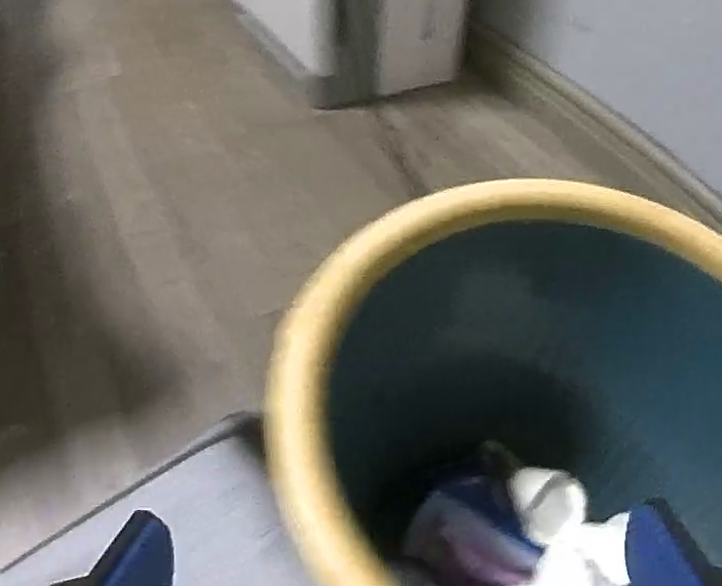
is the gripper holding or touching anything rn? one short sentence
The gripper's fingertips are wide apart with nothing clearly held between them, though the right one overlaps the white item in view, so I can't tell if it's touching it.
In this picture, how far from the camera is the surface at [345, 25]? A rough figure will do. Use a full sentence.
Looking through the camera, the surface at [345, 25] is about 78 cm away.
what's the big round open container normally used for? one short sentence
It's normally used for holding trash.
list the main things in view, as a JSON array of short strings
["round bin with a yellow rim", "crumpled white item", "blue, white and pink item", "wood-look floor", "wall with baseboard", "light grey flat surface", "blue gripper fingertips"]
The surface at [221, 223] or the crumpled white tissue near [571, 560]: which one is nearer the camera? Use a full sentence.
Of the surface at [221, 223] and the crumpled white tissue near [571, 560], the camera is closer to the crumpled white tissue near [571, 560].
